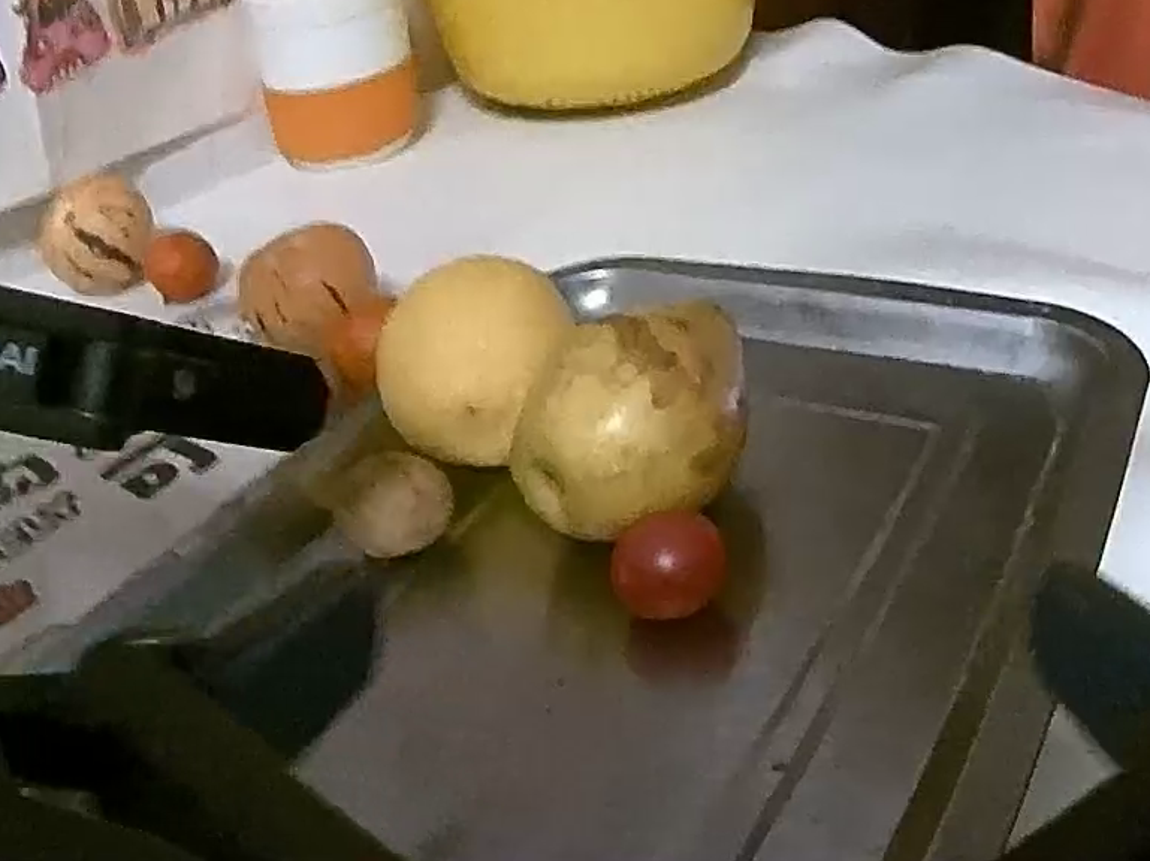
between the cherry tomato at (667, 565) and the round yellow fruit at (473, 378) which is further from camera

the round yellow fruit

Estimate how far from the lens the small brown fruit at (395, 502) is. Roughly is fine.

26 cm

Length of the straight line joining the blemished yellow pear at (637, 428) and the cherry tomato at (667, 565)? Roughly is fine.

3 cm

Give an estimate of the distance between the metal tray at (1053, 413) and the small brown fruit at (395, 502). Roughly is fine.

17 cm

